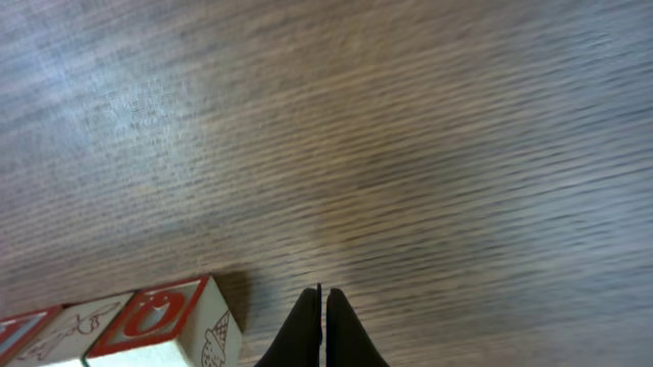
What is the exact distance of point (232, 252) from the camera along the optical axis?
0.113 meters

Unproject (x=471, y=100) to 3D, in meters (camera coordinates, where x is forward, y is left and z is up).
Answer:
(0.094, -0.043, 0.024)

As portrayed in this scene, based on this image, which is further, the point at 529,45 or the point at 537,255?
the point at 537,255

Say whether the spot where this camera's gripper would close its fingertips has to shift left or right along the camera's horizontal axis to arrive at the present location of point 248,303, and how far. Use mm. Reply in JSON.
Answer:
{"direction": "left", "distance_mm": 27}

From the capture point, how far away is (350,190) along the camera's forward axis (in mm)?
104

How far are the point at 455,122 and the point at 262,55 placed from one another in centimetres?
5.8

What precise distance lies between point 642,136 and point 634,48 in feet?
0.086

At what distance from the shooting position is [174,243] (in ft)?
0.367

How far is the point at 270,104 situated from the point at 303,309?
0.056 meters

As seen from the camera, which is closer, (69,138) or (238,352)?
(69,138)

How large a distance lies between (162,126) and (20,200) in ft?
0.187

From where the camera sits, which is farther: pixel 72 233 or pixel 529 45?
pixel 72 233

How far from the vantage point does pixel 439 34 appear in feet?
0.290

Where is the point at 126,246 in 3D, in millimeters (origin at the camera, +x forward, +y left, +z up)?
(113, 68, -22)

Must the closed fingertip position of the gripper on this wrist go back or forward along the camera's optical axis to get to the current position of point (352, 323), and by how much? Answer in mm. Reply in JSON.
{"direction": "back", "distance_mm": 24}

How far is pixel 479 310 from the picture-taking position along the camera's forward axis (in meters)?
0.120

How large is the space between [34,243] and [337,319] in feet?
0.365

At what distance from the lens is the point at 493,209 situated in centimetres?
10.6

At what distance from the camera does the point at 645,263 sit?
0.369 ft

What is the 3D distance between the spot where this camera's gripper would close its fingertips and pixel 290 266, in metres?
0.024

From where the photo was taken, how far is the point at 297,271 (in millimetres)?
116

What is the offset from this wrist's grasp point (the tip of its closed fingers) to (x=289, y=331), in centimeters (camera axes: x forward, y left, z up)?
(-2.8, 0.7, 0.5)

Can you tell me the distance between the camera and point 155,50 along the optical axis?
0.298ft

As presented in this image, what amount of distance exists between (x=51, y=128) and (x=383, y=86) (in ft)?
0.327

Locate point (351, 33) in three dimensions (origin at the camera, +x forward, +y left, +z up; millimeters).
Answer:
(89, -8, 40)
